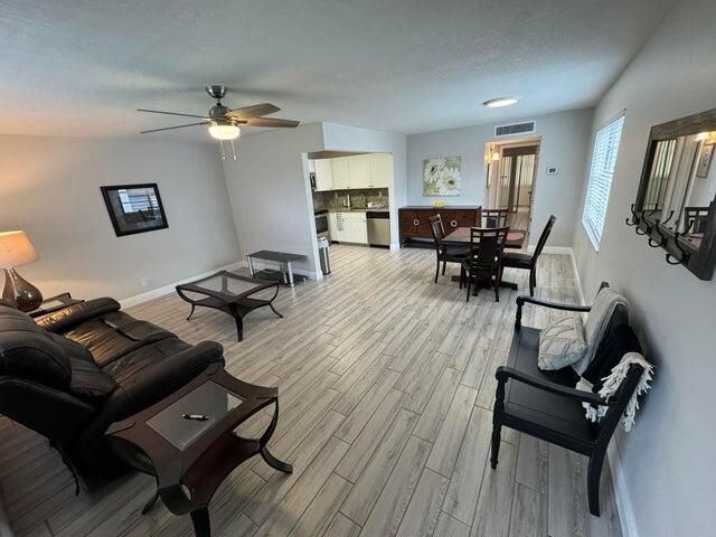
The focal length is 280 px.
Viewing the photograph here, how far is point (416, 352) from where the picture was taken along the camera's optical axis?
2672mm

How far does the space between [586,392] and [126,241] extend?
534 centimetres

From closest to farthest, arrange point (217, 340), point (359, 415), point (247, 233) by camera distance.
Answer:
point (359, 415) < point (217, 340) < point (247, 233)

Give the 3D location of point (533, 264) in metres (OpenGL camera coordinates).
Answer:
(2.19, 0.05, -3.54)

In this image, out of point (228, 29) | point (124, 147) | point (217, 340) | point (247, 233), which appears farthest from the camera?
point (247, 233)

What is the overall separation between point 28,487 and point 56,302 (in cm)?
248

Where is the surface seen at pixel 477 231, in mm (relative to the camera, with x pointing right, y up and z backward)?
(1407, 443, -3344)

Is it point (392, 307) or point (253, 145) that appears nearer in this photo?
point (392, 307)

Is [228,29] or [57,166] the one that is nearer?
[228,29]

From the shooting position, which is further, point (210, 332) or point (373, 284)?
point (373, 284)

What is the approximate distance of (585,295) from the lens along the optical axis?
3.21 metres

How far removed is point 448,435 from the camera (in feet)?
5.95

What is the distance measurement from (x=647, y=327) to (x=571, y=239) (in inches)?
172

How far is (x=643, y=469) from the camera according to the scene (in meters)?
1.23

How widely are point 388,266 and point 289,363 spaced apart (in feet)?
9.80

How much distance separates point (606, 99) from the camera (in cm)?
330

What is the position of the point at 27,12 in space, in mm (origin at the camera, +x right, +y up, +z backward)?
(-1340, 1036, -1147)

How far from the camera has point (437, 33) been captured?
1.60 m

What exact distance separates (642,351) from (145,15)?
276cm

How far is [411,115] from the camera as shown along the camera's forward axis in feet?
12.8

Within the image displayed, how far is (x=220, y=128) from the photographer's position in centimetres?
216

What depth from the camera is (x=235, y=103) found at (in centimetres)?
262

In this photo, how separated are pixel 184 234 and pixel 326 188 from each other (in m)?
3.18
